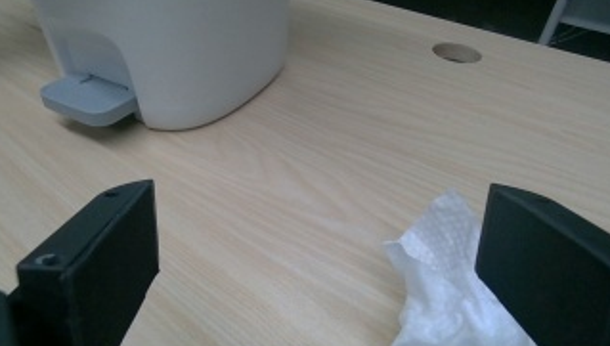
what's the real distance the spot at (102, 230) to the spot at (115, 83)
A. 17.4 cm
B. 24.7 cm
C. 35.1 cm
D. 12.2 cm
B
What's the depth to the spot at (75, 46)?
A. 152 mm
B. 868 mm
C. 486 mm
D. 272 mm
D
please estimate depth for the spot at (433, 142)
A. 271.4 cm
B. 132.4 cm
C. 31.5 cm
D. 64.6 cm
C
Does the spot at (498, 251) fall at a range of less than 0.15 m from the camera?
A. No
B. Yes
B
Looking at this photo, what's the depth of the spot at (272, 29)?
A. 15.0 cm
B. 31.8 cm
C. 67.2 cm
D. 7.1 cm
B
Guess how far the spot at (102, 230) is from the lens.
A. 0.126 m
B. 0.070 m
B
